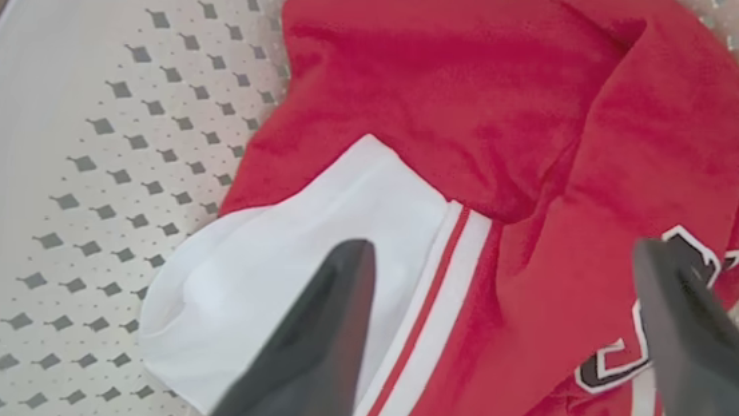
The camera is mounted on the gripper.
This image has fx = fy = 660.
Depth of the surface at (492,220) from the viewer? Measure in cm. Return JSON.
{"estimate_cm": 26.2}

depth from camera for the surface at (568,114)
Measure in cm. Return JSON.
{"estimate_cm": 23.8}

From where this photo was taken, how far away is the surface at (23,149)? Measure in cm. Return JSON.
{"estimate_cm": 21.1}

dist the surface at (644,397) to the surface at (718,75)? Measure in cm. Return JSON.
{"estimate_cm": 11.5}

Give me the range from the camera to the surface at (644,397). Measure in cm. Return JSON.
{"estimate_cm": 21.1}

Is the surface at (569,262) less than 10 cm from the camera? Return JSON.
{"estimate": false}

Along the viewing direction, how far away is the surface at (718,75)? Measure in cm. Return JSON.
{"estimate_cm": 20.9}

Distance, the surface at (568,114) to the surface at (569,262)? Measure in cm. Return JSON.
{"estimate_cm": 5.8}

